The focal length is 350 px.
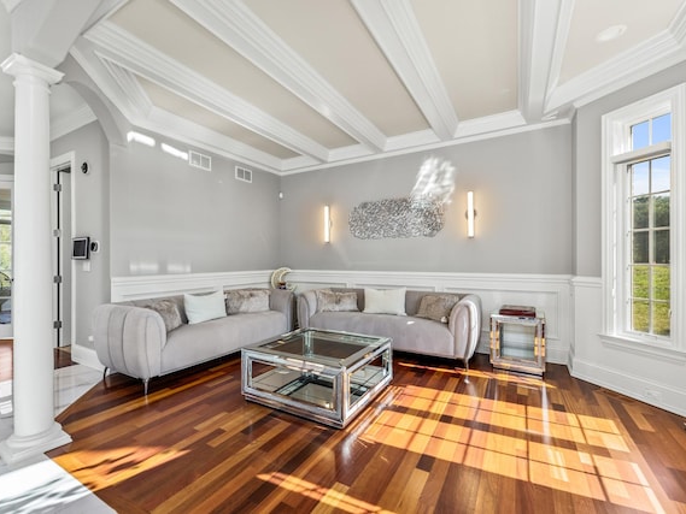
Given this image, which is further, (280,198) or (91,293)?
(280,198)

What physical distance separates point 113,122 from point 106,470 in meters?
3.07

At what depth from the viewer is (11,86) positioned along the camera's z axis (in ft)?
10.9

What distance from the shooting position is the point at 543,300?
4.07m

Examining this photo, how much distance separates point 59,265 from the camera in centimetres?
435

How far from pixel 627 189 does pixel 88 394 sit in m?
5.15

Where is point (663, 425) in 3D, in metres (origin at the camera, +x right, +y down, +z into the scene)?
(2.25, 1.19, 2.54)

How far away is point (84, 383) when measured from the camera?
320cm

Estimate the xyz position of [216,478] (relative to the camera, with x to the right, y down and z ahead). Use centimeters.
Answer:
(-70, 122, 188)

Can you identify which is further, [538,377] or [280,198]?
[280,198]

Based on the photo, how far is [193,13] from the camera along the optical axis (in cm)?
218

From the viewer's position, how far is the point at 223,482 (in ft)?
6.06

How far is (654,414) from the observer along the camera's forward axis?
2.71 metres

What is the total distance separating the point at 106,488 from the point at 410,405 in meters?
2.07

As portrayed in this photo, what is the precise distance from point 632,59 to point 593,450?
3025mm

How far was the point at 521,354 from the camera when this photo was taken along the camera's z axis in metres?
4.00

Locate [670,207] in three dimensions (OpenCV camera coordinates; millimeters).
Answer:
(2566, -388, 2838)

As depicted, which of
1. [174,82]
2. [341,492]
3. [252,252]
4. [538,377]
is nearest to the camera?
[341,492]

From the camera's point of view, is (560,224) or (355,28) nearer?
(355,28)

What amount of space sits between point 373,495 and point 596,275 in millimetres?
2960

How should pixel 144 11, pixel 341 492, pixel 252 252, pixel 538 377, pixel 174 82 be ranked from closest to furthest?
pixel 341 492
pixel 144 11
pixel 174 82
pixel 538 377
pixel 252 252

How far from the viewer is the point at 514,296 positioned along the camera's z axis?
4227mm

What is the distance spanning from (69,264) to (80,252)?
711 millimetres
